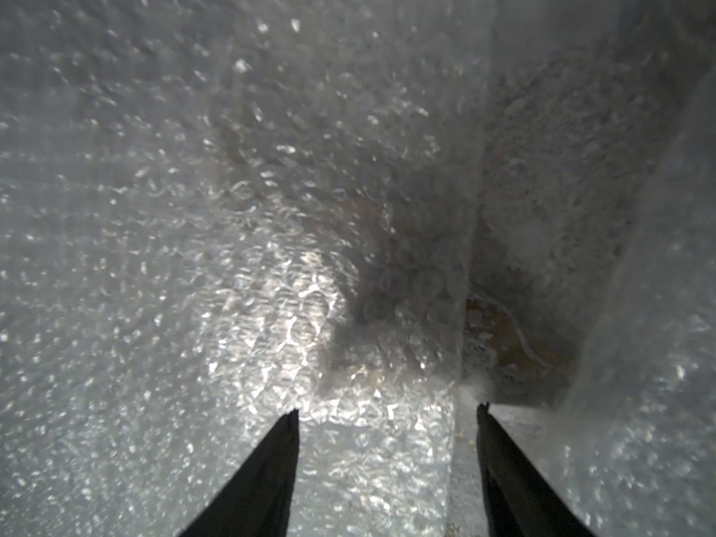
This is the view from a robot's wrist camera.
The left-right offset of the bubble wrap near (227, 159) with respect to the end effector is 5 cm left.
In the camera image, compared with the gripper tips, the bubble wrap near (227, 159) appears higher.
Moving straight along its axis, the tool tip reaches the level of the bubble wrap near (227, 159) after 4 cm.
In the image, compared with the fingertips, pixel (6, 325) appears higher.
